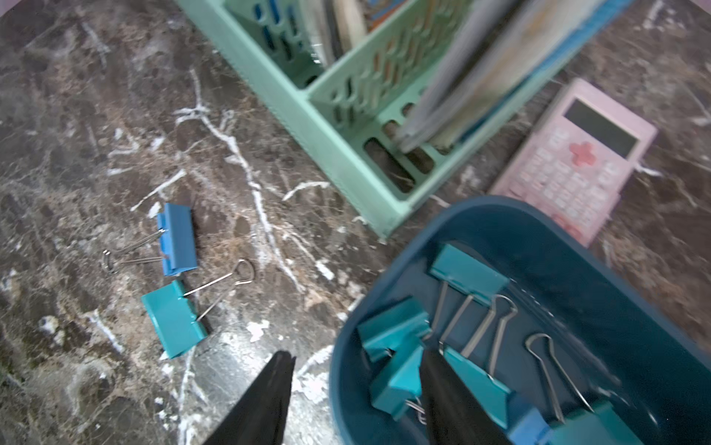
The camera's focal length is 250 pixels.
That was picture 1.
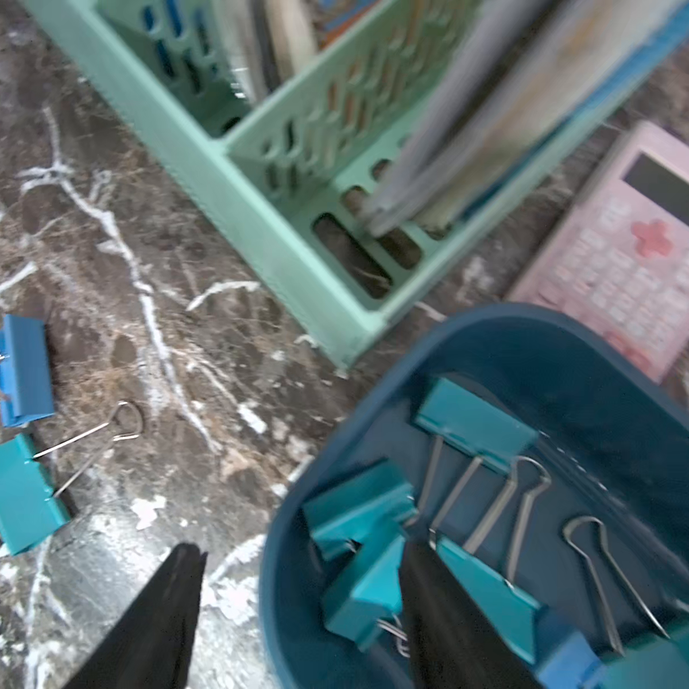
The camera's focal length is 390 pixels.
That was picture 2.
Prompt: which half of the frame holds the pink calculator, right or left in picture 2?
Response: right

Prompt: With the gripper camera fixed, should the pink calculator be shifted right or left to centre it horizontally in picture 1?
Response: left

